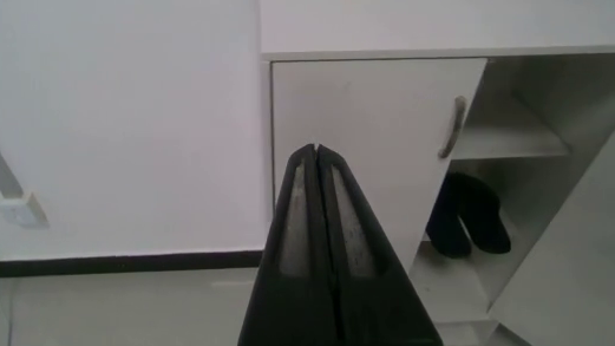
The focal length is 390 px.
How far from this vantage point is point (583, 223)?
2.155ft

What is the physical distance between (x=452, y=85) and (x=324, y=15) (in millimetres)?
180

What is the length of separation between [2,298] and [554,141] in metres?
1.365

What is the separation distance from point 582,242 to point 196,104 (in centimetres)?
73.4

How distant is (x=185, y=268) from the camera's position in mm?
1091

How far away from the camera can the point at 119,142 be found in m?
0.800

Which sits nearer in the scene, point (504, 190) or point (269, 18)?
point (269, 18)

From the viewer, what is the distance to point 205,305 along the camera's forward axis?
103.2 cm

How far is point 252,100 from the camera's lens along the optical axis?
75.6 cm

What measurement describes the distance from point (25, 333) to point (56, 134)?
22.46 inches

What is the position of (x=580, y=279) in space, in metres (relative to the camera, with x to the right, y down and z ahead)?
(0.481, 0.188, 0.708)

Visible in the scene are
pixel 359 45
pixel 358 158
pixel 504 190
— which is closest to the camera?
pixel 359 45

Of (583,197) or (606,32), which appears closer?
(606,32)

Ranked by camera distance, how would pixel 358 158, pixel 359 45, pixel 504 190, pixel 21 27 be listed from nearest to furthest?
pixel 359 45 < pixel 358 158 < pixel 21 27 < pixel 504 190

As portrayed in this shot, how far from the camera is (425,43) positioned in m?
0.436

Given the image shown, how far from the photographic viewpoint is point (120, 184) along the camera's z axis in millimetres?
877

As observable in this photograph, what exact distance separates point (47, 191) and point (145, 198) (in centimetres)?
22.3

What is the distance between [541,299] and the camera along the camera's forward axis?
78.1cm

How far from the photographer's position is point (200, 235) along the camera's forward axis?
3.348 feet

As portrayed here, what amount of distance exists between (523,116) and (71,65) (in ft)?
2.754

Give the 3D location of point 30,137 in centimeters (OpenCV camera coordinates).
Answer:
(-57.8, -7.4, 76.8)

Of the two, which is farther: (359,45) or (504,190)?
(504,190)

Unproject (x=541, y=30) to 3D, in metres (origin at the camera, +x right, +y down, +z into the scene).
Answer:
(0.278, -0.171, 0.477)
